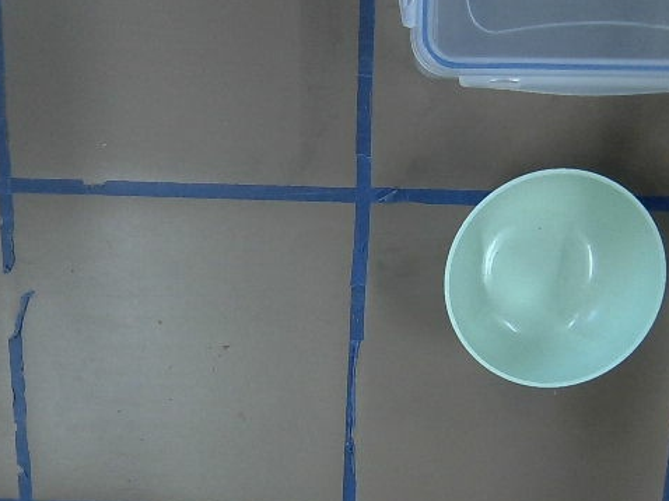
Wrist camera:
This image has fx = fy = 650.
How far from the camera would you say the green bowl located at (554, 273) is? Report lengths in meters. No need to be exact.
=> 0.44 m
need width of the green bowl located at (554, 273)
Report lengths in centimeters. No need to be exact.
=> 13 cm
